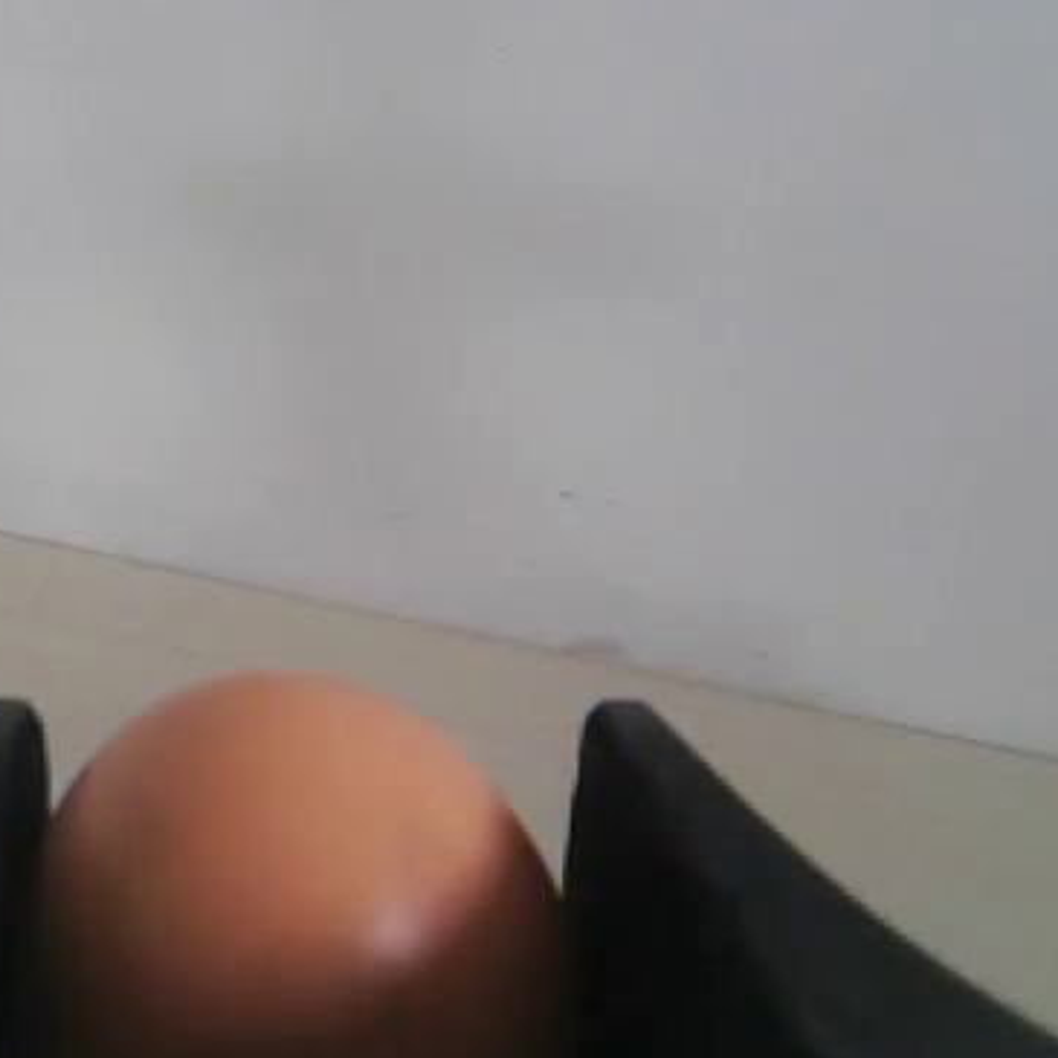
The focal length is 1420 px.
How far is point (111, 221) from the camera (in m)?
0.554
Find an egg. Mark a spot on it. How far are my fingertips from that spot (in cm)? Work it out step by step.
Where the fingertips would meet: at (316, 803), depth ≈ 12.0 cm
Egg: at (300, 963), depth ≈ 9.2 cm
Ahead = object depth - fingertip depth = 9.2 - 12.0 = -2.8 cm
Right of the fingertips ≈ -0.1 cm
Down from the fingertips ≈ 0.3 cm
Straight-line distance = √(ahead² + right² + down²) = √((-2.8)² + (-0.1)² + 0.3²) = 2.8 cm
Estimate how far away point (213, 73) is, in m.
0.510
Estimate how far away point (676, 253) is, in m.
0.460
